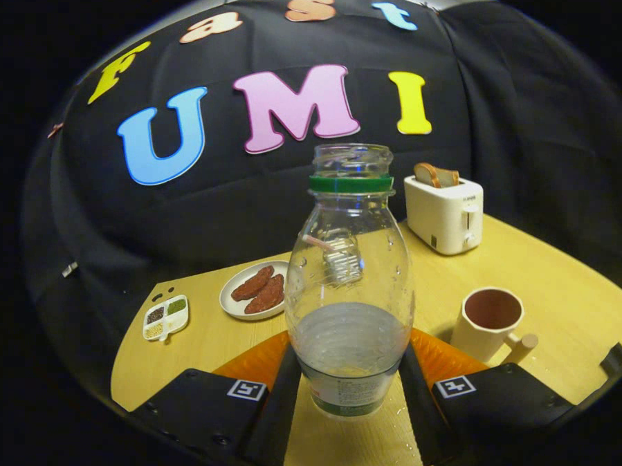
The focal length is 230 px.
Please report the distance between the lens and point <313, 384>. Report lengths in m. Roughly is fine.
0.10 meters

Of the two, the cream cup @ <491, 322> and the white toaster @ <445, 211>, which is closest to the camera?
The cream cup

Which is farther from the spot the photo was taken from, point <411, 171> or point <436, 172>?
Point <411, 171>

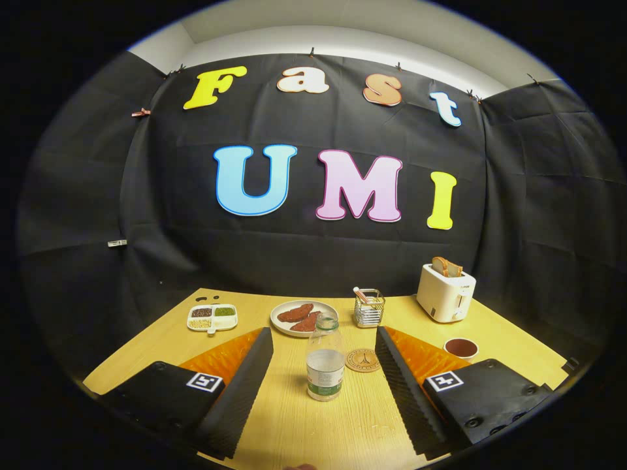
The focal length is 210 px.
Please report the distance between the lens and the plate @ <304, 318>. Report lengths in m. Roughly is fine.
0.63 meters

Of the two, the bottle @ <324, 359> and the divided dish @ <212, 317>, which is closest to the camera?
The bottle

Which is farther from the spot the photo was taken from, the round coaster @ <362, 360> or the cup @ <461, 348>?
The round coaster

